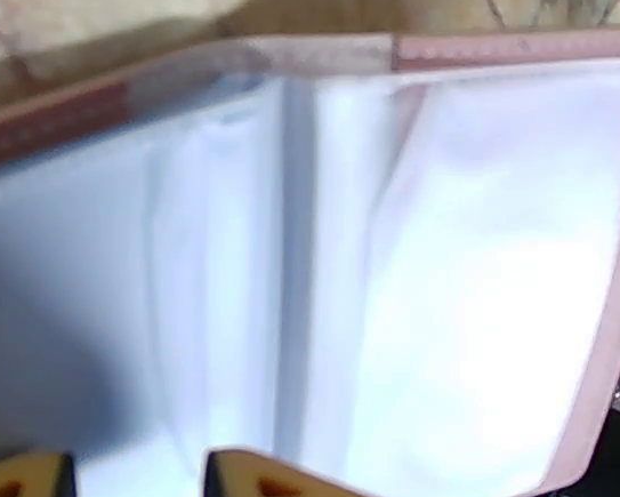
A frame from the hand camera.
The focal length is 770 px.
Estimate how far from the lens pixel 463,299 is. In cm, please. Return JSON. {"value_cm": 11.9}
Taking 5 centimetres as the threshold, is pixel 216,71 beyond it from the camera? Return JSON. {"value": true}
What's the camera's distance to pixel 392,160, in cm? Return JSON. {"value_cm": 10.3}
Need depth of pixel 387,91 from the camera. In cm, please. Return JSON. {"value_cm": 9.7}
From pixel 392,160, how far is pixel 387,91, in cm? Return JSON. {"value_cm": 1.0}
distance pixel 17,453 and pixel 391,217
In cm, please. Return JSON. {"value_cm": 5.9}
Report the depth value at pixel 391,217. In cm, please. Return JSON. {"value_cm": 10.7}
